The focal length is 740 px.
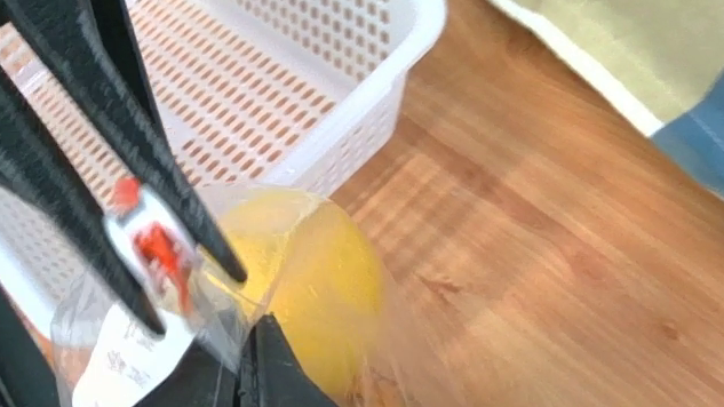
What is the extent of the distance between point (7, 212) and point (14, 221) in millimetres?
14

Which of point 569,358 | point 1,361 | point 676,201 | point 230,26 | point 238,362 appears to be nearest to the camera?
point 238,362

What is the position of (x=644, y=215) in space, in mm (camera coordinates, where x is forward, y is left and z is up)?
(416, -146, -7)

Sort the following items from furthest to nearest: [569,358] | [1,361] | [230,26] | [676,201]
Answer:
[230,26], [1,361], [676,201], [569,358]

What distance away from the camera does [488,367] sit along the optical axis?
0.389 metres

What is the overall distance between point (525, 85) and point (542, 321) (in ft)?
0.504

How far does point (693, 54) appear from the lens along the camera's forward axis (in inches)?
14.44

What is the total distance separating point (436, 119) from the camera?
18.64 inches

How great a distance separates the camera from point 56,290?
35.8 centimetres

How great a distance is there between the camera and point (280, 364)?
11.2 cm

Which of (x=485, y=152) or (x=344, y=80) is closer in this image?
(x=485, y=152)

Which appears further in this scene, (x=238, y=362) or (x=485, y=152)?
(x=485, y=152)

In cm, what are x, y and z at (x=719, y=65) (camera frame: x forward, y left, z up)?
(35.8, -15.5, 6.0)

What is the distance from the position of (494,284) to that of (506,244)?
0.025 m

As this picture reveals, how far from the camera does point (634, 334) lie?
385mm

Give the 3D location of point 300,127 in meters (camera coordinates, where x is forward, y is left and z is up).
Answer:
(0.484, 0.042, 0.049)

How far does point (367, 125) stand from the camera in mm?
405

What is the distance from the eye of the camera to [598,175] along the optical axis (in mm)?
433

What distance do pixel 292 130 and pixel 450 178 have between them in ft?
0.353

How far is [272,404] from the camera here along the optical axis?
0.095 meters

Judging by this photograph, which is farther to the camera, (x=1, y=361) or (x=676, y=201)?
(x=1, y=361)

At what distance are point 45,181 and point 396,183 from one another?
361 mm

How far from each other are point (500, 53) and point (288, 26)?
138 mm
